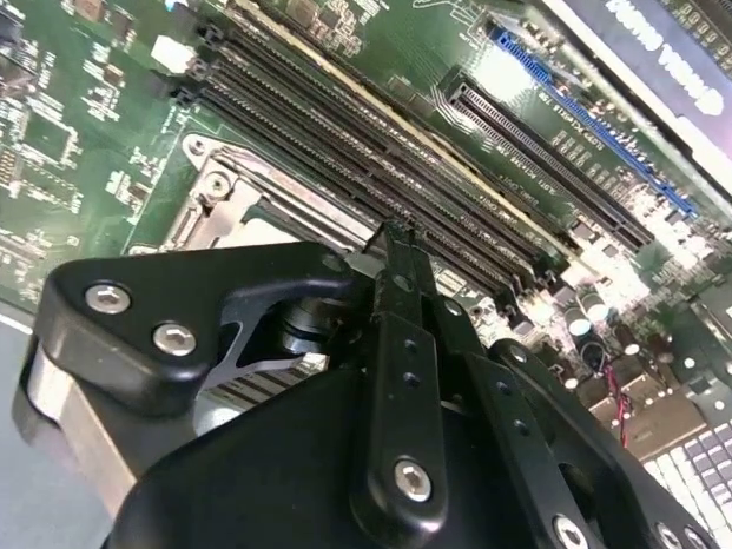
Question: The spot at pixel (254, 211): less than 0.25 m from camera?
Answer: yes

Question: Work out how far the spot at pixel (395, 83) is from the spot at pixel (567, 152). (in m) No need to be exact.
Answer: 0.06

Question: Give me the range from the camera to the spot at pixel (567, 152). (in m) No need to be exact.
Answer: 0.16

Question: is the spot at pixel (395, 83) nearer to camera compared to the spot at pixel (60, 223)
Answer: yes

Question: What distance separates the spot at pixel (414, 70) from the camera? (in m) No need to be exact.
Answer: 0.14

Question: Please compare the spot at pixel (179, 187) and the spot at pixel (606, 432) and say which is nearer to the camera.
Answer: spot at pixel (606, 432)

